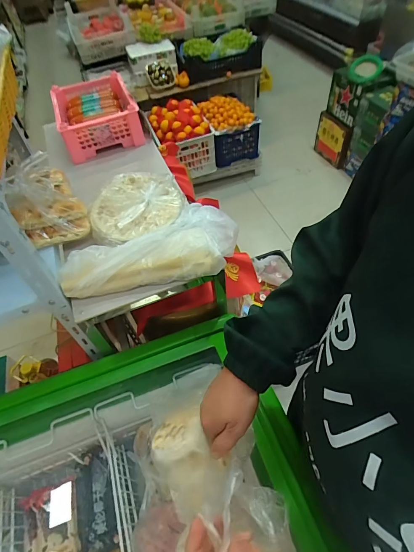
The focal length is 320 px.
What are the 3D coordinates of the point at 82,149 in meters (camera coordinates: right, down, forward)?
(-0.322, -0.326, 0.838)

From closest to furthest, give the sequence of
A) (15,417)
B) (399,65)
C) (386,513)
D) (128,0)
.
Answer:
(386,513), (15,417), (399,65), (128,0)

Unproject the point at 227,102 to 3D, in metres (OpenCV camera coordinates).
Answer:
(0.122, -1.042, 1.939)

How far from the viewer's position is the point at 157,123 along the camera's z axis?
5.758 ft

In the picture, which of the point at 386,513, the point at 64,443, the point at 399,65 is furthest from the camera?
the point at 399,65

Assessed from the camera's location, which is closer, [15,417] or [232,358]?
[232,358]

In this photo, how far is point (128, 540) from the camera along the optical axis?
65.7cm

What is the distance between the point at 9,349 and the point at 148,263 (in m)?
1.299

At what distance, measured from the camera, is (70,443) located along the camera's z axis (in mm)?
731

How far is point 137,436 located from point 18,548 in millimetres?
368

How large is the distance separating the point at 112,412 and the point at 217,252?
421mm

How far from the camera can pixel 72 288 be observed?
0.588 meters

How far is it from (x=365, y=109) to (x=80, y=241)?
2.060 metres

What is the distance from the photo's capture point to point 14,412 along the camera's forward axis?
656mm

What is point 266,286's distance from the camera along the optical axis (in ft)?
4.745

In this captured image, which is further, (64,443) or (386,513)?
(64,443)

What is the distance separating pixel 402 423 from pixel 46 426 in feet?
2.292

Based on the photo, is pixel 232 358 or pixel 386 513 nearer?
pixel 386 513

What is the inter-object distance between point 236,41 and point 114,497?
8.808 ft

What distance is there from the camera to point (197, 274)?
0.615 m

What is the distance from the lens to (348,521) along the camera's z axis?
0.234m

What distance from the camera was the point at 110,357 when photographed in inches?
27.50

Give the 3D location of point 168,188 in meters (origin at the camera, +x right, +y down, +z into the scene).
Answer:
(-0.083, -0.187, 0.694)
